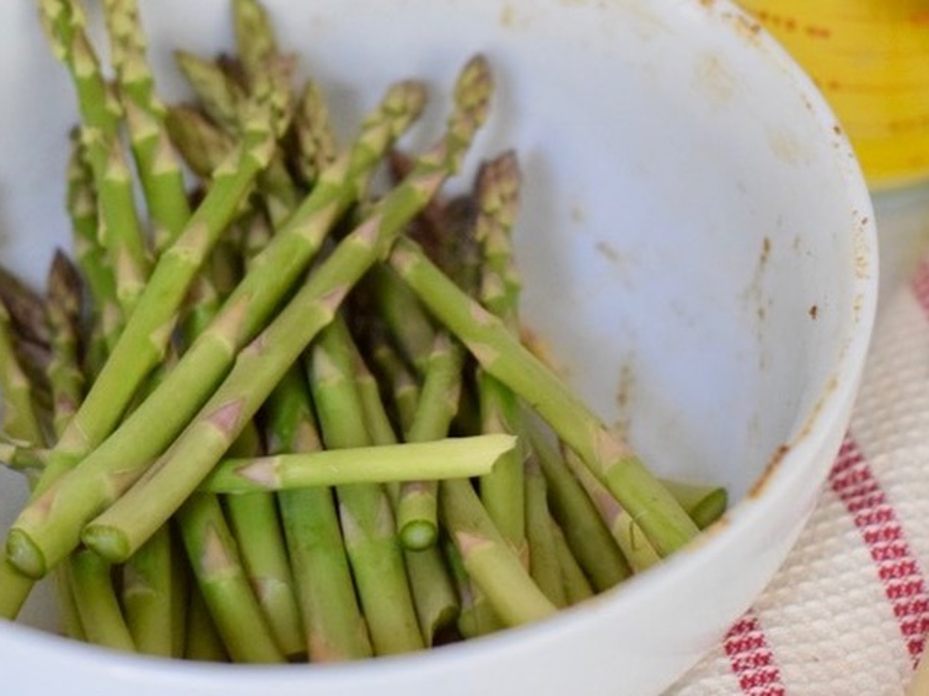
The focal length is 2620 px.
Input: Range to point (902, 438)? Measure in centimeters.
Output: 72.1 cm
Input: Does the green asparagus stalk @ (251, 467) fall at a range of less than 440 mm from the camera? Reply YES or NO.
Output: NO
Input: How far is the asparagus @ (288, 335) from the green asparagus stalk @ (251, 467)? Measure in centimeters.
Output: 4.2 cm
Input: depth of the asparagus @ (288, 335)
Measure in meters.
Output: 0.679 m
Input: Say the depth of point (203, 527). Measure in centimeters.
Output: 66.1 cm
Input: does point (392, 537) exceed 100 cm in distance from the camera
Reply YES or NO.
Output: NO
